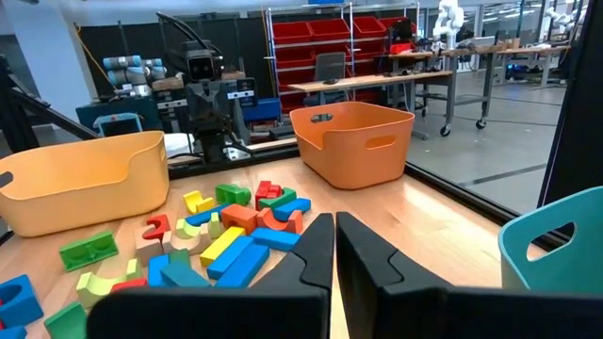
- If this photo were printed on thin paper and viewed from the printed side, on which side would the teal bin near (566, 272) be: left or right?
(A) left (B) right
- (B)
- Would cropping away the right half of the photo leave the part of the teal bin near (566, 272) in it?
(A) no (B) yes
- (A)
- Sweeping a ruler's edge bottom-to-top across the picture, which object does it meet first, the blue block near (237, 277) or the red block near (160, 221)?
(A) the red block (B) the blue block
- (B)
